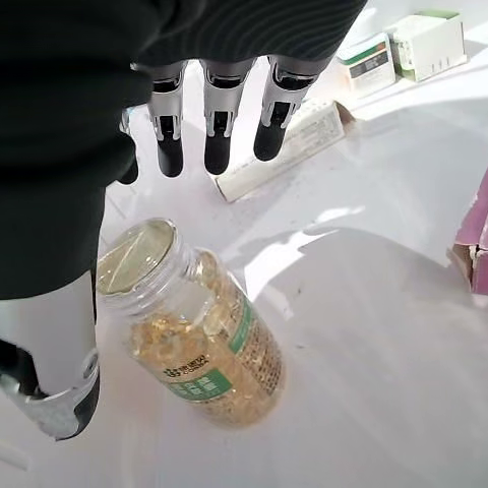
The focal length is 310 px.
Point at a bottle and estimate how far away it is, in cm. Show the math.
Location: (197, 334)
Edge pixels: (143, 365), (239, 288)
Apparent size = sqrt((239 - 143)^2 + (365 - 288)^2) = 123 px
True size ≈ 4.9 cm
Depth = focal length * true size / apparent size = 310 * 4.9 / 123 = 12.3 cm
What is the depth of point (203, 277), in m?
0.12
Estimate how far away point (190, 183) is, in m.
0.35
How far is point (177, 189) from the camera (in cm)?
35.9
